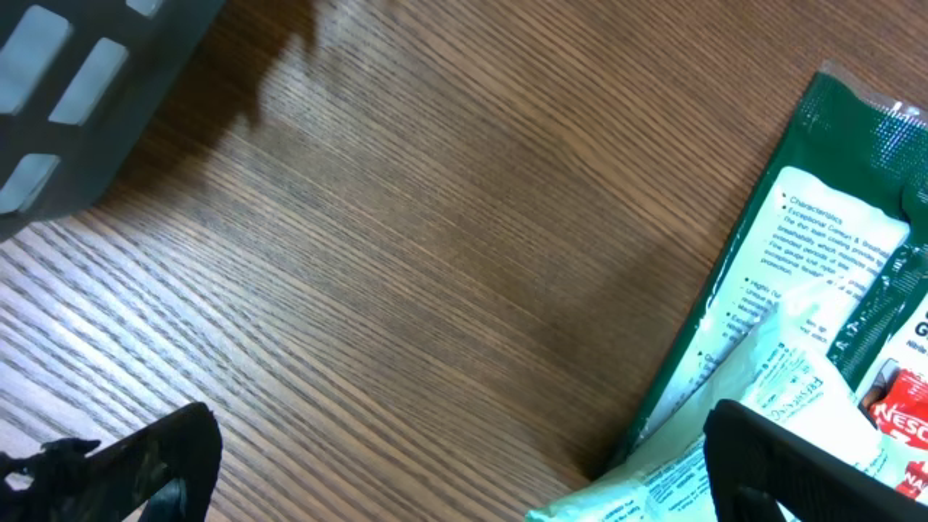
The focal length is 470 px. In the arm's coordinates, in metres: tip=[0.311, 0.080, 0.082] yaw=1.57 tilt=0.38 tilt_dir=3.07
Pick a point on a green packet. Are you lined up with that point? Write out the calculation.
Green packet: at (833, 222)
Spot straight below the gripper: (456, 329)
Offset right in the picture ≈ 0.142 m
Offset up in the picture ≈ 0.043 m
Picture right, in the arm's axes = (cos(yaw), sin(yaw)) = (cos(1.57), sin(1.57)) = (0.001, 1.000)
Picture up, in the arm's axes = (-sin(yaw), cos(yaw)) = (-1.000, 0.001)
Move = offset right * picture right + offset up * picture up = 0.142 * (0.001, 1.000) + 0.043 * (-1.000, 0.001) = (-0.043, 0.142) m
New position = tip + move = (0.311, 0.080) + (-0.043, 0.142) = (0.268, 0.222) m
Length of the move = sqrt((-0.043)^2 + 0.142^2) = 0.148 m
Lined up (within 0.02 m)? 0.148 >= 0.02, so no
